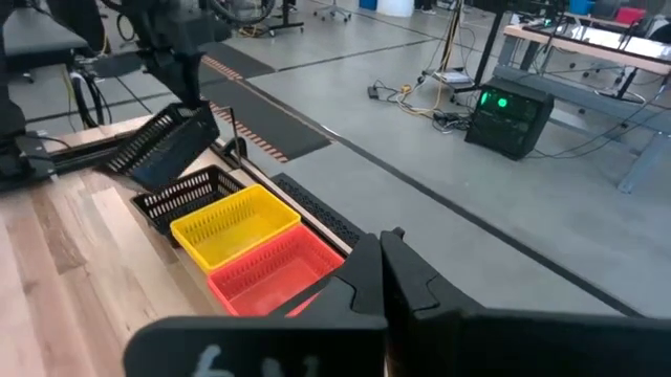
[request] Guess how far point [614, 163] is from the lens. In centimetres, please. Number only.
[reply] 279
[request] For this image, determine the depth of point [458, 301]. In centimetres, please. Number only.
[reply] 6
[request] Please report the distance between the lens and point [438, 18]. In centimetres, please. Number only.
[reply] 664
